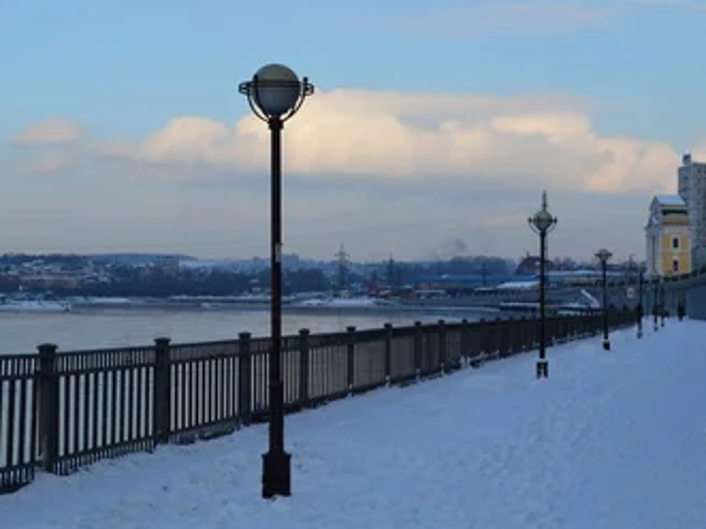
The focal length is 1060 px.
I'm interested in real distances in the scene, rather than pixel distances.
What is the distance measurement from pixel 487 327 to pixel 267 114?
20.9 meters

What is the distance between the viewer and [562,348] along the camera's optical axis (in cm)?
4006

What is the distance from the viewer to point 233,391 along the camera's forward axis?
14484mm

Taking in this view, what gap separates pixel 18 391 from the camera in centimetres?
1006

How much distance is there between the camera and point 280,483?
980 centimetres

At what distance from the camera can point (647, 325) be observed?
259 ft

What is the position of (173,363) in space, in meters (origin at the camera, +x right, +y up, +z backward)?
(-2.16, -1.20, -12.80)

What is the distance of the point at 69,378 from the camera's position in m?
10.7

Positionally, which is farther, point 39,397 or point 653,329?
point 653,329

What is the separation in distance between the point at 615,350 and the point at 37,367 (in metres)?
30.7

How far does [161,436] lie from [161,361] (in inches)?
34.3

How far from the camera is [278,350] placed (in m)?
10.5

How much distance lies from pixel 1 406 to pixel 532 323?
2902 centimetres

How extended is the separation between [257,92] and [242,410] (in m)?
5.74

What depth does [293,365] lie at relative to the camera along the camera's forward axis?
55.8 ft

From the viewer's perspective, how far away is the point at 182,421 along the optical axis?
1310 centimetres

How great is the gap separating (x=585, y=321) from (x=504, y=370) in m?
29.2

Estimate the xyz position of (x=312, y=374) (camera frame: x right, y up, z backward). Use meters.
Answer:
(-0.67, -1.84, -17.67)

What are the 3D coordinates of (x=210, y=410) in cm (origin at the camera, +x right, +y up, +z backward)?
(-184, -189, -1372)
